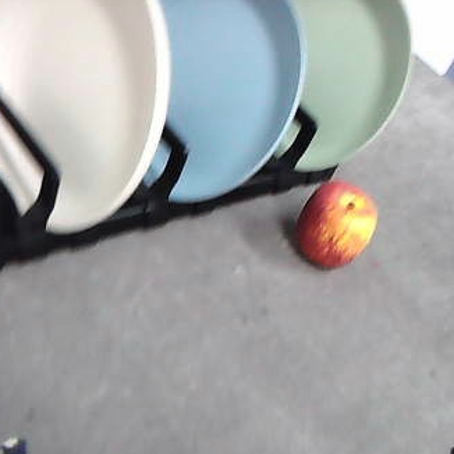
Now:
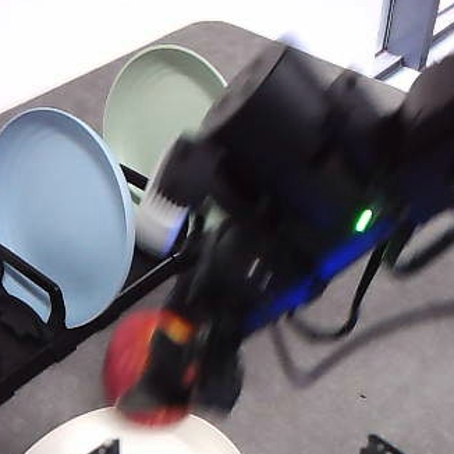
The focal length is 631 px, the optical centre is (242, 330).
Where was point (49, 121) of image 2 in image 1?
out of view
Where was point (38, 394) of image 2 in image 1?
[119, 253]
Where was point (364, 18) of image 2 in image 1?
[437, 52]
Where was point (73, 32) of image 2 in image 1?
out of view
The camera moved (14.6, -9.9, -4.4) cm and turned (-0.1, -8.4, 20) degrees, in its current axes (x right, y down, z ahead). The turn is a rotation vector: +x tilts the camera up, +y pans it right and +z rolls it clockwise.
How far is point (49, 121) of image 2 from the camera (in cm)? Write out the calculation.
In image 1: out of view, so can't triangulate
Depth ≈ 58.0 cm
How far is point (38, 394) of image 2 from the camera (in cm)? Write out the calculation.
In image 1: (119, 253)
Lens distortion: small
With the camera's turn undone = (119, 253) rotated by (0.1, 8.4, -20) degrees = (193, 283)
Disparity in x = 193 - 38 = 155 px
Pixels from centre = 193 - 242 = -49 px
Depth = (focal length * move right - pixels from centre * move ahead) / disparity = (631 * 14.6 - (-49) * (-4.4)) / 155 = (9212.6 - 215.6) / 155 = 8997 / 155 = 58.0 cm
